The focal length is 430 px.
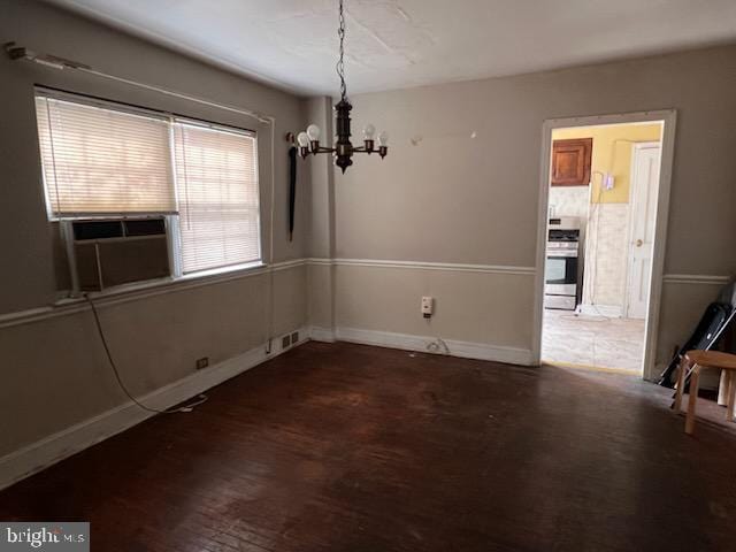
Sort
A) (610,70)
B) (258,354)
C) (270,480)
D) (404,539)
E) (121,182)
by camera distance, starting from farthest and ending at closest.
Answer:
(258,354) > (610,70) > (121,182) > (270,480) > (404,539)

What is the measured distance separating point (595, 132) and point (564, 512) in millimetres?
5077

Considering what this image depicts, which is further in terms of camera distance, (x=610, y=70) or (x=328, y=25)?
(x=610, y=70)

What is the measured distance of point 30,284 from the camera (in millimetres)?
2389

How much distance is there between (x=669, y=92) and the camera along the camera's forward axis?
3352 mm

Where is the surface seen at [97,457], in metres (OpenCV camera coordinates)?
(-1.63, 1.09, 2.59)

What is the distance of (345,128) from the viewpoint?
237cm

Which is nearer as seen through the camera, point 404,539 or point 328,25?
point 404,539

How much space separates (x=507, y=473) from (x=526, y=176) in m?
2.52

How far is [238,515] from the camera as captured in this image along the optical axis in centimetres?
210

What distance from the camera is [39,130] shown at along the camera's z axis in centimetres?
238

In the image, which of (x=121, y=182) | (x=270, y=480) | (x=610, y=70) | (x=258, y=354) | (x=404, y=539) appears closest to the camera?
(x=404, y=539)

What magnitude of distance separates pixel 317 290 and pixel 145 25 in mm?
2878

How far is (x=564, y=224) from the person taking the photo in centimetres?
595

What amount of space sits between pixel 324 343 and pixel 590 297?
12.4 ft

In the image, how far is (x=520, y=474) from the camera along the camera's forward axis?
2.41m

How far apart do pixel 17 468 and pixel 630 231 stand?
647cm

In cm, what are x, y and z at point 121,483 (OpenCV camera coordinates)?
(-134, 113, 234)

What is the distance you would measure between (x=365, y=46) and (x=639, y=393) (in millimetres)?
3381

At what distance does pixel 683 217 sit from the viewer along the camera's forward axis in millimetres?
3424

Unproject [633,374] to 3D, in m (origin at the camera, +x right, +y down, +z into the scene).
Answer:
(2.34, 0.87, 3.80)

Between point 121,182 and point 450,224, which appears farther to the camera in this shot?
point 450,224

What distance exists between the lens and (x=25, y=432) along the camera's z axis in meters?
2.40
